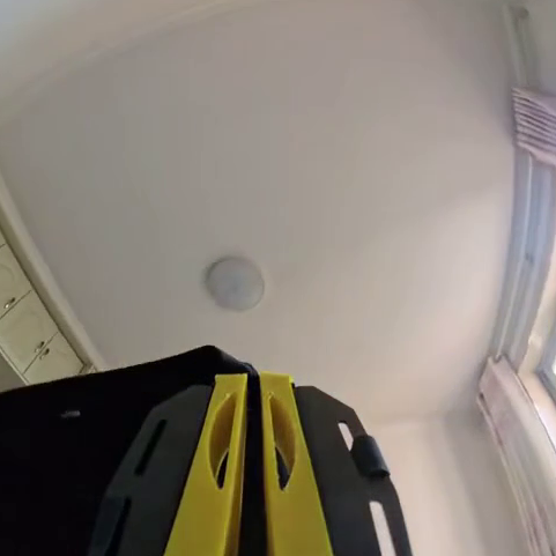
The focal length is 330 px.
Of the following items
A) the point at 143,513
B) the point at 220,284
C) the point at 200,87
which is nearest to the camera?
the point at 143,513

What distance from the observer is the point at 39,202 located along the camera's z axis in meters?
1.790

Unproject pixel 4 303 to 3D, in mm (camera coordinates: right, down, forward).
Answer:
(-1832, 35, 1739)

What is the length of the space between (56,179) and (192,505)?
2248 mm

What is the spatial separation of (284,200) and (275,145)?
30.9cm

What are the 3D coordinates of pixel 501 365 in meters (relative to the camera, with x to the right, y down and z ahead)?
(1.779, 0.562, 2.193)

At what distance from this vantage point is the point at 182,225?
1910mm

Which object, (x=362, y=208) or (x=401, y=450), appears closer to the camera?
(x=362, y=208)

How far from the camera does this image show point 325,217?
1905mm

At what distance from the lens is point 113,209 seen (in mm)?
1843

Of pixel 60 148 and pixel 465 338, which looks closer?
pixel 60 148

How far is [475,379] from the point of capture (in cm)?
246.6

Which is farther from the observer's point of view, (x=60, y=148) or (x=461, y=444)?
(x=461, y=444)

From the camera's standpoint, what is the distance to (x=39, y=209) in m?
1.806

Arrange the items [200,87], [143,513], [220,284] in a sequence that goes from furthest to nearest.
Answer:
[220,284] → [200,87] → [143,513]

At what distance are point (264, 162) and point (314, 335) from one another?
1.173 m

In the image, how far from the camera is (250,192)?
72.47 inches

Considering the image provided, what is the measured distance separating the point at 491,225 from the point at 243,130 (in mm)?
1582

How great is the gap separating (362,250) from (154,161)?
4.259ft

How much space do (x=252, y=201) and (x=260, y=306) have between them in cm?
68.0

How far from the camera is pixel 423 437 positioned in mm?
2477

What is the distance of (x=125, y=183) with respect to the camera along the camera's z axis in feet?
5.853

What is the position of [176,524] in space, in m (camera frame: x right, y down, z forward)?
(-0.021, 0.050, 0.052)
